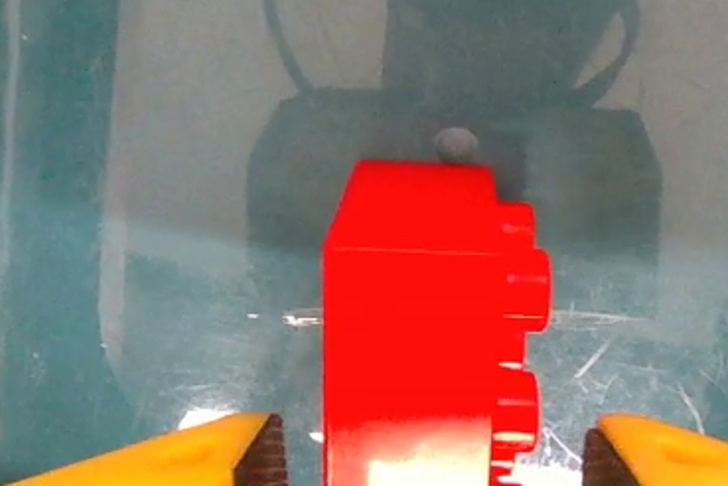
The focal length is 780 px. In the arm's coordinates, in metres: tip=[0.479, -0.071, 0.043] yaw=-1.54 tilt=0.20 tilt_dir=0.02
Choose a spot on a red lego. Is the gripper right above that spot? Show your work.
Red lego: pixel (423, 319)
Spot straight below the gripper: (432, 449)
Offset right in the image ≈ 0.000 m
Offset up in the image ≈ 0.022 m
Image right, in the arm's axes = (cos(yaw), sin(yaw)) = (cos(-1.54), sin(-1.54)) = (0.031, -1.000)
Image up, in the arm's axes = (-sin(yaw), cos(yaw)) = (1.000, 0.031)
Move = offset right · image right + offset up · image up = 0.000 · (0.031, -1.000) + 0.022 · (1.000, 0.031) = (0.022, 0.001) m
Target = tip + move = (0.479, -0.071) + (0.022, 0.001) = (0.501, -0.070) m
Length of the move = √(0.022² + 0.001²) = 0.022 m
Lined up (within 0.02 m)? 0.022 ≥ 0.02, so no
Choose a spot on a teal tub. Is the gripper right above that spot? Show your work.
Teal tub: pixel (38, 180)
Spot straight below the gripper: (432, 449)
Offset right in the image ≈ -0.056 m
Offset up in the image ≈ 0.029 m
Image right, in the arm's axes = (cos(yaw), sin(yaw)) = (cos(-1.54), sin(-1.54)) = (0.031, -1.000)
Image up, in the arm's axes = (-sin(yaw), cos(yaw)) = (1.000, 0.031)
Move = offset right · image right + offset up · image up = -0.056 · (0.031, -1.000) + 0.029 · (1.000, 0.031) = (0.027, 0.057) m
Target = tip + move = (0.479, -0.071) + (0.027, 0.057) = (0.506, -0.014) m
Length of the move = √(0.027² + 0.057²) = 0.063 m
Lined up (within 0.02 m)? 0.063 ≥ 0.02, so no
